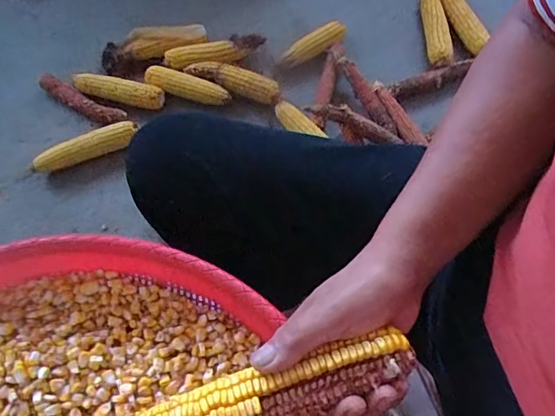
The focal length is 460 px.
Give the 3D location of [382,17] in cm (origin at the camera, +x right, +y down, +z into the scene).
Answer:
(23.8, -43.4, 105.8)

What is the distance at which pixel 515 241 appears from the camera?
0.325 m

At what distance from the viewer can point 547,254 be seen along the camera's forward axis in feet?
0.937

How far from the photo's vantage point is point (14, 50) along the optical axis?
108.0 cm

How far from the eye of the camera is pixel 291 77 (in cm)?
95.7

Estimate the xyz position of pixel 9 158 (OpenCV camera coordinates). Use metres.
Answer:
(-0.547, -0.102, 0.928)

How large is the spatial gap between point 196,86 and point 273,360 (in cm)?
76.3

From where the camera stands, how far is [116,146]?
0.898m

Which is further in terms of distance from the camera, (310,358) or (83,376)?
(83,376)

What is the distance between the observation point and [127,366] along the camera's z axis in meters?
0.374

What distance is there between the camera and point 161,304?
0.401 m

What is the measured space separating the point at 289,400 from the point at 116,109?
79.1 centimetres

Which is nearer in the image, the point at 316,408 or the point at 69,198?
the point at 316,408

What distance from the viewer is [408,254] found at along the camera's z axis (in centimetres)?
31.0

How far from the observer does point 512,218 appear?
1.109ft

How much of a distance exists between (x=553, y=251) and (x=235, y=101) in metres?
0.759

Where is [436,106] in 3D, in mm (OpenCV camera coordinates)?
(323, -206, 946)

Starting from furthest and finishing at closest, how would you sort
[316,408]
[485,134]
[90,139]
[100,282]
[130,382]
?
[90,139] > [100,282] > [130,382] > [485,134] > [316,408]

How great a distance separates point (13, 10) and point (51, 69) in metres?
0.174

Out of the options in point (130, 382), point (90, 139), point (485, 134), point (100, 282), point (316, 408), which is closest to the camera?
point (316, 408)

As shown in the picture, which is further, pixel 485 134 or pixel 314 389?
pixel 485 134

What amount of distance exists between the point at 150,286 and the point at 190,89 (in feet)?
2.062

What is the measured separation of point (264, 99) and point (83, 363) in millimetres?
698
